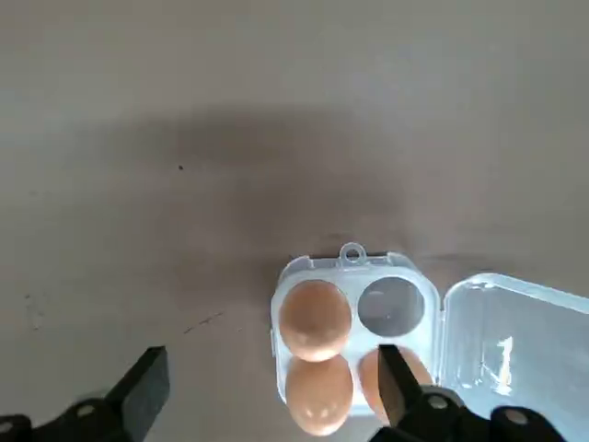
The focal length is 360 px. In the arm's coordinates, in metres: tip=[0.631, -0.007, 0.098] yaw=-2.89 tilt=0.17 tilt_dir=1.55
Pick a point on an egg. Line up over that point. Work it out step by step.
Egg: at (319, 387)
Spot straight below the gripper: (286, 284)
Offset right in the picture ≈ 0.020 m
Offset up in the picture ≈ -0.060 m
Picture right, in the arm's axes = (cos(yaw), sin(yaw)) = (cos(-2.89), sin(-2.89)) = (-0.969, -0.249)
Picture up, in the arm's axes = (-sin(yaw), cos(yaw)) = (0.249, -0.969)
Move = offset right × picture right + offset up × picture up = 0.020 × (-0.969, -0.249) + (-0.060) × (0.249, -0.969) = (-0.034, 0.053) m
Goal = tip + move = (0.631, -0.007) + (-0.034, 0.053) = (0.597, 0.046) m
Distance to move = √((-0.034)² + 0.053²) = 0.063 m
Lined up before the move (within 0.02 m)? 0.063 ≥ 0.02, so no
